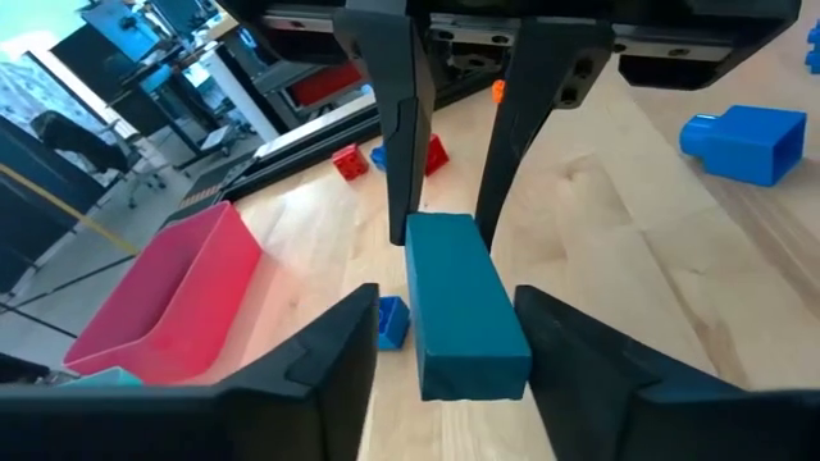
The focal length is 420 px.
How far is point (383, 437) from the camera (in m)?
0.246
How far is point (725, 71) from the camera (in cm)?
14.3
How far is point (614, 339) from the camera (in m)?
0.072
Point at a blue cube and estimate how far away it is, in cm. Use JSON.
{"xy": [745, 141], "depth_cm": 23.4}
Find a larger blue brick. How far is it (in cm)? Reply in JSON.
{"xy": [474, 354], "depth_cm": 8.7}
